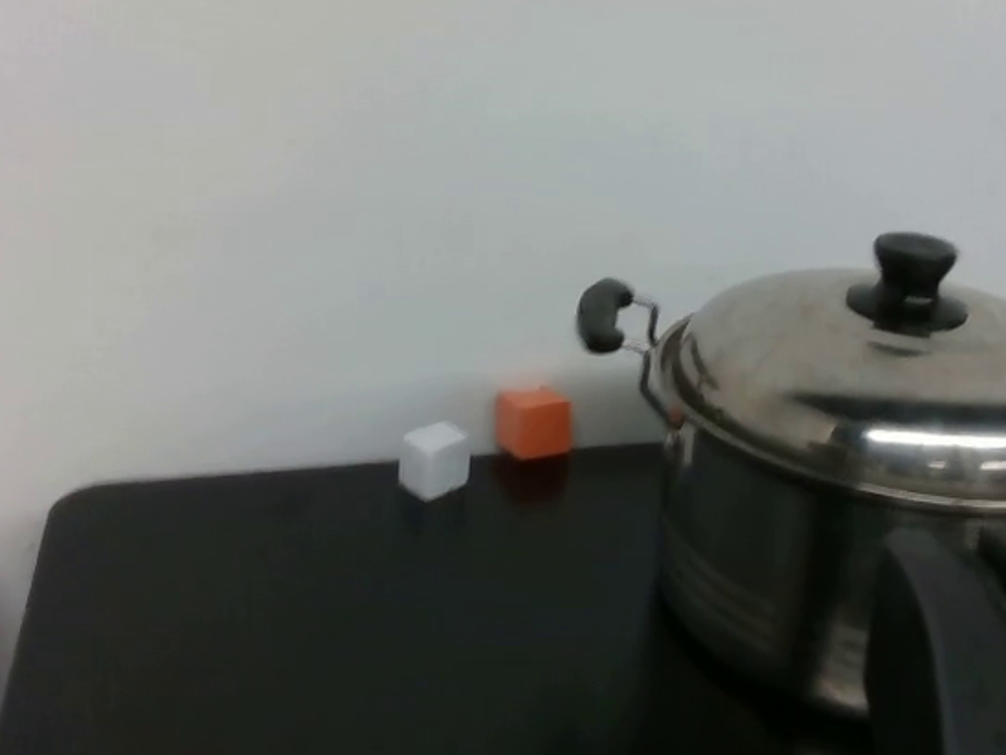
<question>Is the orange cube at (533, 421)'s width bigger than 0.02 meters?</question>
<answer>Yep.</answer>
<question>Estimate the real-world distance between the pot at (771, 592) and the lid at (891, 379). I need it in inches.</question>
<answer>4.2 inches.</answer>
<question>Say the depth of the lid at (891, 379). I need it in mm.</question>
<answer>458 millimeters.</answer>
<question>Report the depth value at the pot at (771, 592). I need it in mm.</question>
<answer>484 millimeters.</answer>
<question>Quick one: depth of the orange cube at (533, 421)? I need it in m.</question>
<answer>0.690 meters.</answer>
